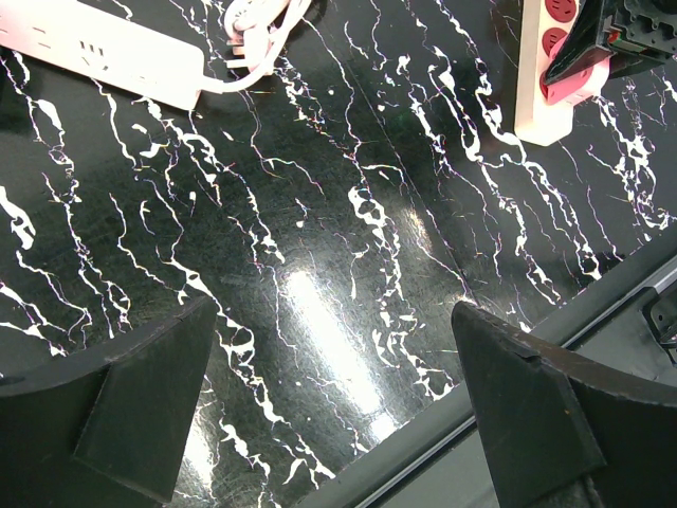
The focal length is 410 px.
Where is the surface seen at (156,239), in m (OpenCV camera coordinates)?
(-0.145, -0.014, 0.323)

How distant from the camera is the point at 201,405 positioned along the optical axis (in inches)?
12.55

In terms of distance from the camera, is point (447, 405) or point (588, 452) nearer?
point (588, 452)

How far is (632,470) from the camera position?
0.061m

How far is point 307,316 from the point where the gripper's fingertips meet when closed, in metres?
0.202

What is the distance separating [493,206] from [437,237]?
0.070m

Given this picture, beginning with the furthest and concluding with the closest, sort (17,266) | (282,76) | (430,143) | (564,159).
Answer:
(564,159)
(430,143)
(282,76)
(17,266)

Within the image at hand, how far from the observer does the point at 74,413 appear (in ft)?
0.235

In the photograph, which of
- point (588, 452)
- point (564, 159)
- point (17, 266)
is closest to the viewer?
point (588, 452)

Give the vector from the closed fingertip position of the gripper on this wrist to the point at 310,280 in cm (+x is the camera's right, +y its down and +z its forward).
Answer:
(-2.3, 0.0, 20.2)

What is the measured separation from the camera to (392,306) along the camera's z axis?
14.46 inches

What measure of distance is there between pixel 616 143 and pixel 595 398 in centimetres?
49.1

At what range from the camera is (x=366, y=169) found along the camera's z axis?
14.75 inches

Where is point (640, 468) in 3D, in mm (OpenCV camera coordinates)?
(44, 31, 59)

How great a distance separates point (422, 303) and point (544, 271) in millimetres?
138

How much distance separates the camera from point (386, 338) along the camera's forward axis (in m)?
0.362

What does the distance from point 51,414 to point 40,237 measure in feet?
0.980

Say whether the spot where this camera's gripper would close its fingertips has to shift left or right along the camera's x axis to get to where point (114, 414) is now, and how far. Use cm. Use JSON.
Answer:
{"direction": "left", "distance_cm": 4.4}

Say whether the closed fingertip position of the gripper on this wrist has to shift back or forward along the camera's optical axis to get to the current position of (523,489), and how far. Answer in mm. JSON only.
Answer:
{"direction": "back", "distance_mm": 55}

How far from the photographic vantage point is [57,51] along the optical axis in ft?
0.988

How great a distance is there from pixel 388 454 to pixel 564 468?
1.009 feet

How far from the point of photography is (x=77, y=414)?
7.2cm

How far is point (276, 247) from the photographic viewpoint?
347mm

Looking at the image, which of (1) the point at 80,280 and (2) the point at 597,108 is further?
(2) the point at 597,108

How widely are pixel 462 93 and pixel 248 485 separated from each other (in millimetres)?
404

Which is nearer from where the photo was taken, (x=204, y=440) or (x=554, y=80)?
(x=204, y=440)

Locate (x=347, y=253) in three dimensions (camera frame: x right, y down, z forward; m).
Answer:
(0.007, -0.004, 0.362)
